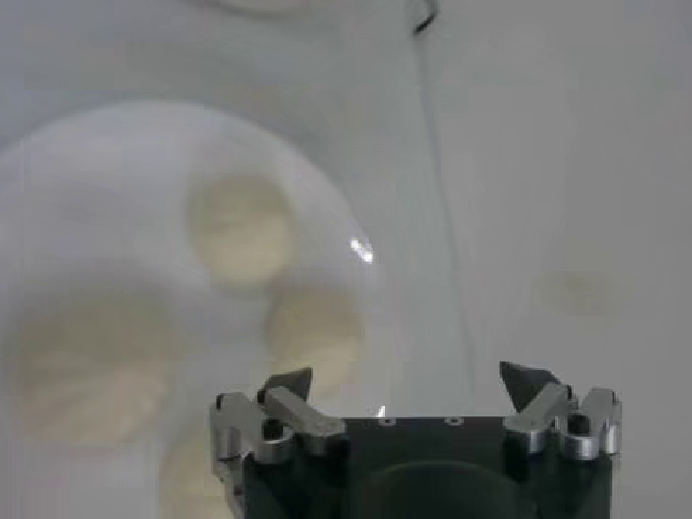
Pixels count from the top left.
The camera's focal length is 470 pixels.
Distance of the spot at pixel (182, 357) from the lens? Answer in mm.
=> 306 mm
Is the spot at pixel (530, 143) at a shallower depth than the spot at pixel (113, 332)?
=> no
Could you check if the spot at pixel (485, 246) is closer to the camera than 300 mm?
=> no
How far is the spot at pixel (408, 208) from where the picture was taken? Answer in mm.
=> 495 mm
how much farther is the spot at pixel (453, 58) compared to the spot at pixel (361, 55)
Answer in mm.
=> 92 mm
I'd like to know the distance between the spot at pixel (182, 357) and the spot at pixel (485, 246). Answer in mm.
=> 356 mm
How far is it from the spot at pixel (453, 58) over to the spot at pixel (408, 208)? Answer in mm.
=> 230 mm
